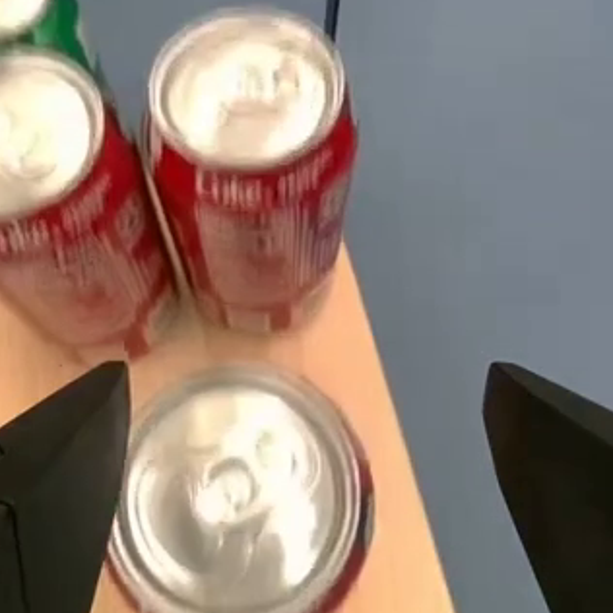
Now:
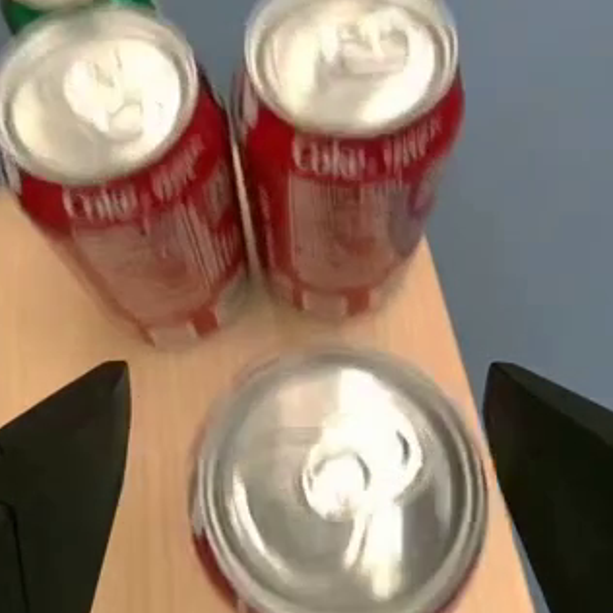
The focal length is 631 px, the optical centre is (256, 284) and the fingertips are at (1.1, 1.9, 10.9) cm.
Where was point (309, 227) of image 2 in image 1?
[221, 252]
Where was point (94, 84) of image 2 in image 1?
[6, 125]
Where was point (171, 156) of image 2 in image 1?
[79, 192]
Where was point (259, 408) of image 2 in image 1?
[164, 428]
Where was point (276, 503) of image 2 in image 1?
[175, 516]
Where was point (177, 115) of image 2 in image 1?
[86, 153]
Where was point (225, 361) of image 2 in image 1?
[154, 380]
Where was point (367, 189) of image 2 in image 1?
[269, 216]
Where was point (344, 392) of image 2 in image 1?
[239, 412]
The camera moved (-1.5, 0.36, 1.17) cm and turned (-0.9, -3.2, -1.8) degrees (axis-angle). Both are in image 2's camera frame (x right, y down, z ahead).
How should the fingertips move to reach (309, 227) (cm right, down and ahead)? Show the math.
Same point in image 1: (221, 252)
Lens distortion: small
Without the rotation = (221, 252) rotated by (0.9, 3.2, 1.8) degrees = (257, 242)
Parallax in x = 257 − 309 = -52 px
Pixels from centre = 257 − 256 = 1 px
Depth = (focal length × move right − pixels from centre × move ahead) / parallax = (631 × (-1.5) − 1 × 1.17) / (-52) = (-946.5 − 1.17) / (-52) = -947.67 / (-52) = 18.2 cm
Right of the camera = (x − centre x) × depth / focal length = (309 − 256) × 18.2 / 631 = 1.5 cm
Down from the camera = (y − centre y) × depth / focal length = (227 − 284) × 18.2 / 631 = -1.6 cm
Offset = (right, down, depth) − fingertips = (1.5, -1.6, 18.2) − (1.1, 1.9, 10.9) = (0.4, -3.5, 7.3) cm
Would closing now pinch that exact spot? no
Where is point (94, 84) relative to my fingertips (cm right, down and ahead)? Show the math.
Same point in image 1: (6, 125)
Lens distortion: small
Without the rotation = (6, 125) rotated by (0.9, 3.2, 1.8) degrees = (50, 111)
Parallax in x = 50 − 94 = -44 px
Pixels from centre = 50 − 256 = -206 px
Depth = (focal length × move right − pixels from centre × move ahead) / parallax = (631 × (-1.5) − (-206) × 1.17) / (-44) = (-946.5 − (-241.02)) / (-44) = -705.48 / (-44) = 16.0 cm
Right of the camera = (x − centre x) × depth / focal length = (94 − 256) × 16.0 / 631 = -4.1 cm
Down from the camera = (y − centre y) × depth / focal length = (84 − 284) × 16.0 / 631 = -5.1 cm
Offset = (right, down, depth) − fingertips = (-4.1, -5.1, 16.0) − (1.1, 1.9, 10.9) = (-5.2, -7.0, 5.1) cm
Would closing now pinch that exact spot? no
